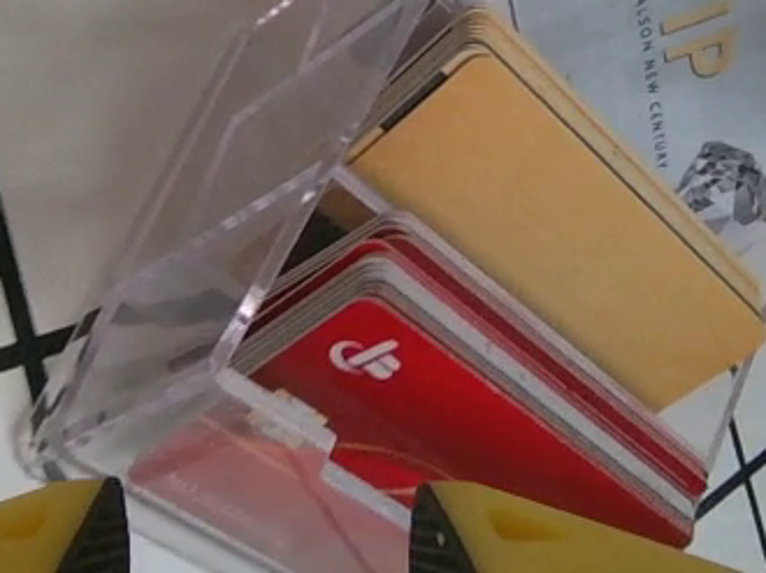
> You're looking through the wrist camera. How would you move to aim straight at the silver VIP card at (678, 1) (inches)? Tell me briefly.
2.7 inches right and 1.3 inches up, then it's aligned.
